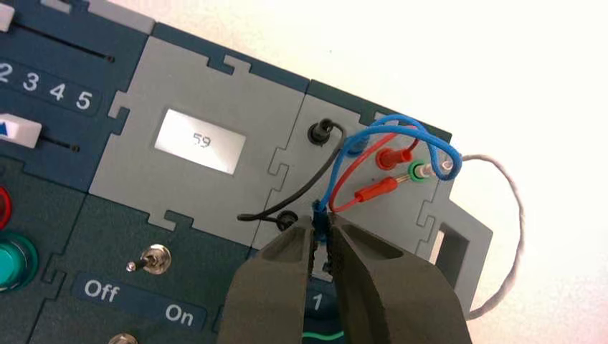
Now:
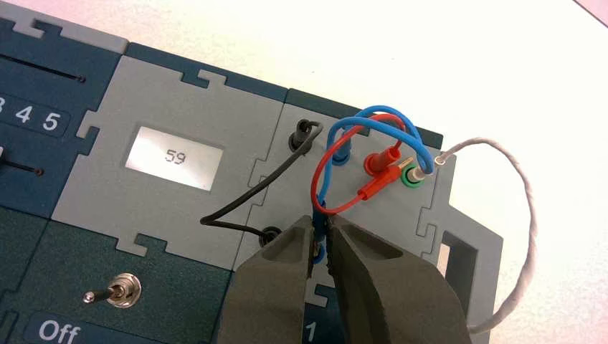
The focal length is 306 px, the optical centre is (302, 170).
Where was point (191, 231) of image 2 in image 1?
[215, 211]
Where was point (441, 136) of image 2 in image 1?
[450, 135]
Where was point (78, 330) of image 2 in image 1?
[117, 289]
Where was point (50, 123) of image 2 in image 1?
[83, 102]
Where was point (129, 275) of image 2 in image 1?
[160, 246]
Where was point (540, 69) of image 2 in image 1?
[554, 62]
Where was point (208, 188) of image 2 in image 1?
[231, 172]
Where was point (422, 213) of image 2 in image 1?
[424, 205]
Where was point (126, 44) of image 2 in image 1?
[153, 24]
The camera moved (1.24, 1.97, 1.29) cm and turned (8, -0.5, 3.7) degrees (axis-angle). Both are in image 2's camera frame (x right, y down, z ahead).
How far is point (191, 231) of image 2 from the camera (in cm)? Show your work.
Match in image 1: (215, 211)
Lens distortion: small
Without the rotation = (215, 211) rotated by (-8, 0.5, -3.7) degrees = (220, 261)
Parallax in y = 261 - 231 = 30 px
Pixels from centre = 261 - 170 = 91 px
Depth = (focal length · move down - pixels from centre · move ahead) / parallax = (306 · 1.97 - 91 · 1.29) / 30 = (602.82 - 117.39) / 30 = 485.43 / 30 = 16.2 cm
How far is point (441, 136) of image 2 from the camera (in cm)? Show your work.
Match in image 1: (450, 135)
Lens distortion: small
Without the rotation = (450, 135) rotated by (-8, 0.5, -3.7) degrees = (451, 168)
Parallax in y = 168 - 136 = 32 px
Pixels from centre = 168 - 170 = -2 px
Depth = (focal length · move down - pixels from centre · move ahead) / parallax = (306 · 1.97 - (-2) · 1.29) / 32 = (602.82 - (-2.58)) / 32 = 605.4 / 32 = 18.9 cm
